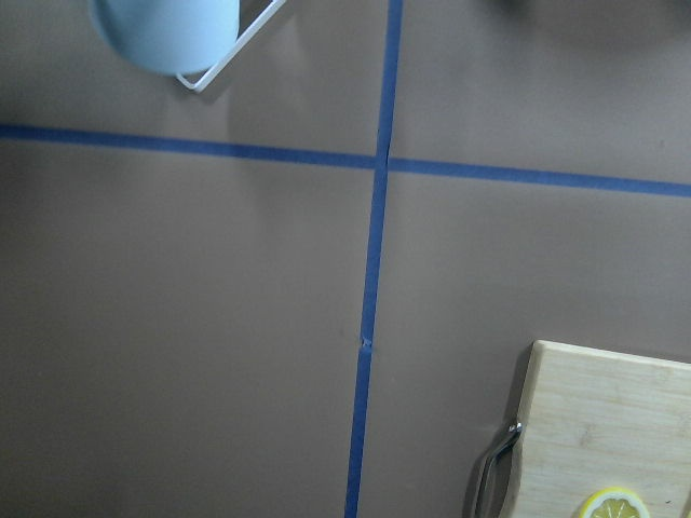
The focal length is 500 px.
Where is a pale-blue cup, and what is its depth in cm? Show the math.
Position in the image: (168, 33)
Edges: (105, 38), (236, 38)
Size in pixels = 236 - 105 = 131 px
Physical size ≈ 6.5 cm
Depth = focal length · physical size / size in pixels = 500 · 6.5 / 131 = 24.8 cm
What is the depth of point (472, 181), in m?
0.369
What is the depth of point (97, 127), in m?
0.356
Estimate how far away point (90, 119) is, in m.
0.355
